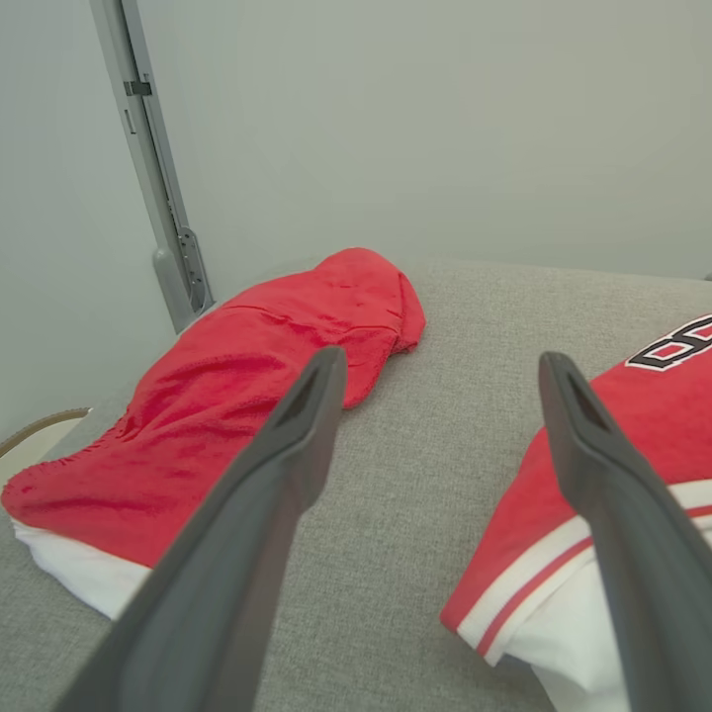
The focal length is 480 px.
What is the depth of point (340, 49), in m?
0.722
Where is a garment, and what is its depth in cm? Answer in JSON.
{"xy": [99, 505], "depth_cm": 21.6}
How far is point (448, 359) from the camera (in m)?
0.333
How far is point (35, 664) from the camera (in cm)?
18.2
